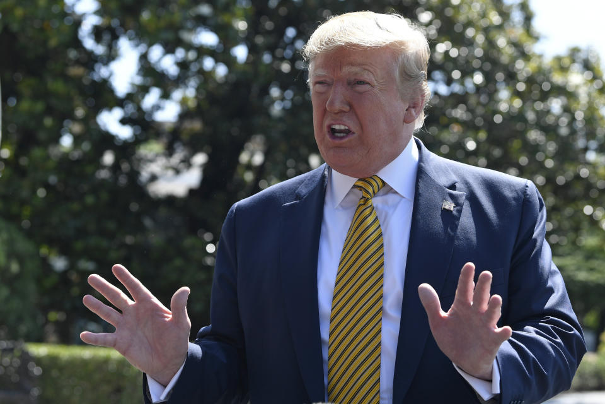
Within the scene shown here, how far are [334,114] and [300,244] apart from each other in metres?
0.48

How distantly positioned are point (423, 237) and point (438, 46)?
49.5 ft

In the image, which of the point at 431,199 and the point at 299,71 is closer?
the point at 431,199

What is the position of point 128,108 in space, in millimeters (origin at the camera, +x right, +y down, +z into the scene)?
(-2318, -1237, 19109)

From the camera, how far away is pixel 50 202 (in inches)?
728

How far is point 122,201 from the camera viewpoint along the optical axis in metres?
19.2

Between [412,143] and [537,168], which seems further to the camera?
[537,168]

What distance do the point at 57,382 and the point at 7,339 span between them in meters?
0.96

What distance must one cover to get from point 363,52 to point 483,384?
55.9 inches

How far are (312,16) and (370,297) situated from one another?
1468 cm

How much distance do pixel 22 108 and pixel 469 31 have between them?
643 centimetres

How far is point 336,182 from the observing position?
17.8ft

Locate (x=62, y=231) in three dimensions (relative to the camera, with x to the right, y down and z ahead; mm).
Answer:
(-3037, 370, 18141)

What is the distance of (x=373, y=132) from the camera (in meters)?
5.07

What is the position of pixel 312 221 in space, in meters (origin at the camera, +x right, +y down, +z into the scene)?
(0.04, 0.07, 5.22)

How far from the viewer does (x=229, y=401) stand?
515cm

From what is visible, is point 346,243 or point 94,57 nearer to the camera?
point 346,243

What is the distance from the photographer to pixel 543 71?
20.8m

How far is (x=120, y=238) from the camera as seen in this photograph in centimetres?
1858

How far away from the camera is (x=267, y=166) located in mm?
18828

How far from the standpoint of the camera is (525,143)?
64.6 feet
